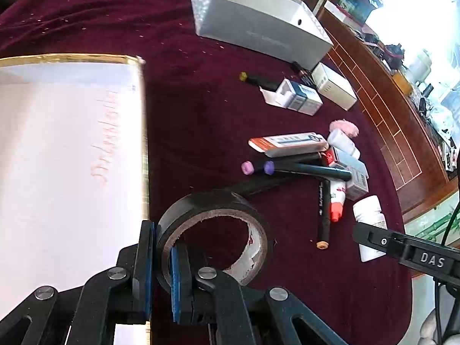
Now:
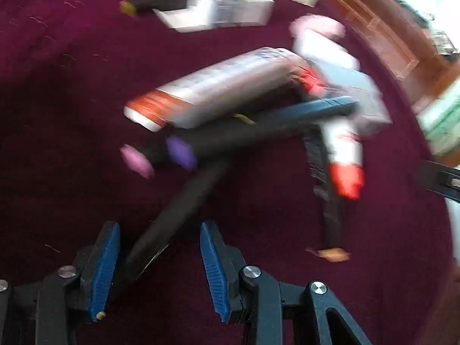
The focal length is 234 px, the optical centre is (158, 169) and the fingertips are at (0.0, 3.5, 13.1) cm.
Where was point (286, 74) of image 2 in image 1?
[319, 151]
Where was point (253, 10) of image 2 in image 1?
[312, 108]
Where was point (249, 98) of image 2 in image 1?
[299, 156]
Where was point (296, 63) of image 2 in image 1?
[326, 146]
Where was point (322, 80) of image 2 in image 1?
[336, 159]
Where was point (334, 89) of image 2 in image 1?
[342, 166]
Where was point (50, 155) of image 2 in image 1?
[194, 140]
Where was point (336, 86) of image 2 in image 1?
[343, 164]
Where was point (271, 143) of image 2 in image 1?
[303, 181]
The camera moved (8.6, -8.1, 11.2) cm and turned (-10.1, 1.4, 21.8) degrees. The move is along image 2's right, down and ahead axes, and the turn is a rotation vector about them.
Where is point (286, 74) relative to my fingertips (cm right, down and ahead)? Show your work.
Same point in image 1: (319, 151)
Lens distortion: too large to triangulate
Depth by eye ≈ 15.3 cm
Right of the camera ≈ 10.1 cm
Down from the camera ≈ -7.5 cm
From the fingertips = (right, down, depth) - fingertips = (10.1, -7.5, 15.3) - (0.0, 3.5, 13.1) = (10.1, -11.0, 2.2) cm
Between the fingers? no
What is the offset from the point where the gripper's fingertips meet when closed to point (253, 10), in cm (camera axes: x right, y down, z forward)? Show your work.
Same point in image 1: (312, 108)
Lens distortion: too large to triangulate
Depth by eye ≈ 18.7 cm
Right of the camera ≈ 9.9 cm
Down from the camera ≈ -16.5 cm
From the fingertips = (right, down, depth) - fingertips = (9.9, -16.5, 18.7) - (0.0, 3.5, 13.1) = (9.9, -20.0, 5.6) cm
Between the fingers? no
